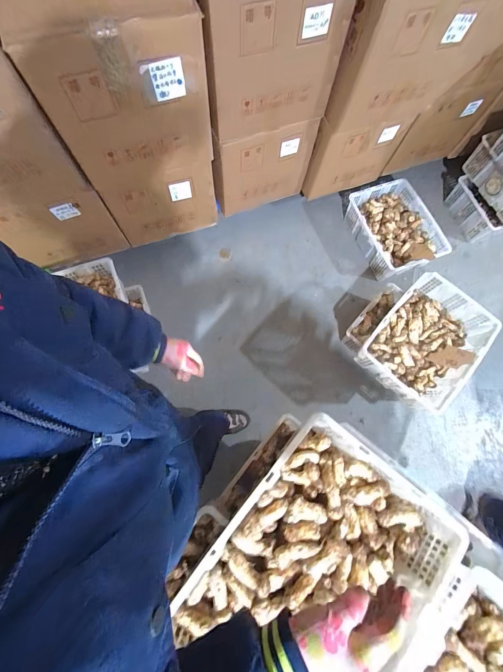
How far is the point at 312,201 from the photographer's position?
1511 millimetres

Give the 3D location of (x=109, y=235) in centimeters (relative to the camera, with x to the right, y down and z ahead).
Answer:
(-59.8, -42.2, 115.9)

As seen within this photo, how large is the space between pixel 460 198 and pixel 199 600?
6.352 ft

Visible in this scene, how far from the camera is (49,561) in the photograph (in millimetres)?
156

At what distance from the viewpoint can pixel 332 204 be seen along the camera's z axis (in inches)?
60.10

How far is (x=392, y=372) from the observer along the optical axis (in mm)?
1032

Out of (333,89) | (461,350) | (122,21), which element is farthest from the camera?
(461,350)

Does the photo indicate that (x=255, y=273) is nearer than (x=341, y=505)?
No

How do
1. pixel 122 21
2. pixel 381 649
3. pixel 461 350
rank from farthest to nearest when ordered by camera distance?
pixel 461 350 → pixel 122 21 → pixel 381 649

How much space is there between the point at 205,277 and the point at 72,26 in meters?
0.871

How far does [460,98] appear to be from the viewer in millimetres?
1143

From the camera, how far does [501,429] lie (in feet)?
4.018

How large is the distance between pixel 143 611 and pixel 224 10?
1.096 metres

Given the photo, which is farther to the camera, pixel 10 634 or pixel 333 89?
pixel 333 89

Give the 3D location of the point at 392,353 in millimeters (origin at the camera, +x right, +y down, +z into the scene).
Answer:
(560, 69, 1092)

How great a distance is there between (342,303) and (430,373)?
494 mm

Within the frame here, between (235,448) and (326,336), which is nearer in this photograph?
(235,448)

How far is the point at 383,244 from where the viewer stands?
1344 mm

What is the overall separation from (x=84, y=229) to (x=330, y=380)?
48.13 inches

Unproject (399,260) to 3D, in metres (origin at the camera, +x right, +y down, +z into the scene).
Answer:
(0.722, -0.368, 1.348)

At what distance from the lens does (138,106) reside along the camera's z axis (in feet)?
2.434

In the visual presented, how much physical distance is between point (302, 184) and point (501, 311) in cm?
117.2

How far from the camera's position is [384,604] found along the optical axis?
29.2 cm
